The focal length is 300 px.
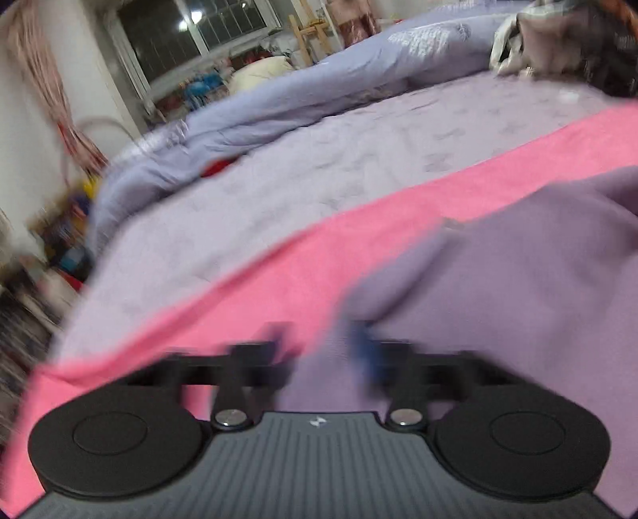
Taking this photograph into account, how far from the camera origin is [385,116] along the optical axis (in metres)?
0.550

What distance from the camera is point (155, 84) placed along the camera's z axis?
210.1 cm

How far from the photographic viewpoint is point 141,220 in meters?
0.600

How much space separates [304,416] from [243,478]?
0.023 m

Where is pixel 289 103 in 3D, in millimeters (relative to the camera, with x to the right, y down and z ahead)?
(-82, -402, 688)

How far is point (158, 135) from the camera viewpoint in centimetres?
67.3

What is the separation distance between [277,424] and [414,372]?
4.3 centimetres

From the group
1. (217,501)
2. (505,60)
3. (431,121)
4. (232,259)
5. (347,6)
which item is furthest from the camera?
(347,6)

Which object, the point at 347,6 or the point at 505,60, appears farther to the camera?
the point at 347,6

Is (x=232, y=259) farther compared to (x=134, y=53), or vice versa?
(x=134, y=53)

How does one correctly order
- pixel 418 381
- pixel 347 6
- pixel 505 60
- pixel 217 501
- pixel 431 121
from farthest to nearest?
pixel 347 6 → pixel 505 60 → pixel 431 121 → pixel 418 381 → pixel 217 501

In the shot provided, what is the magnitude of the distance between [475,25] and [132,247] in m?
1.147

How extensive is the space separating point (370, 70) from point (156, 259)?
27.54 inches

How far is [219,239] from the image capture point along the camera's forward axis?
34.4cm

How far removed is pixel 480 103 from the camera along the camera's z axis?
0.471 m

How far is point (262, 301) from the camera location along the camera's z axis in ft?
0.692

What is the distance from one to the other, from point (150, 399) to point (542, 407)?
99 millimetres

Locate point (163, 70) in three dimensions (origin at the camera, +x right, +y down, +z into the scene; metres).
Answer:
(-1.477, -1.782, 2.080)

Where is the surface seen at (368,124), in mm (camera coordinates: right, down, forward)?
(94, -271, 544)

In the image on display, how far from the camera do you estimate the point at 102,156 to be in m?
1.639

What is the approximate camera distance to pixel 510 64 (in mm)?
571

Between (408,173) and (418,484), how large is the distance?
0.319 meters

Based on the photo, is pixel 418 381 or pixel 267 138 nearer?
pixel 418 381
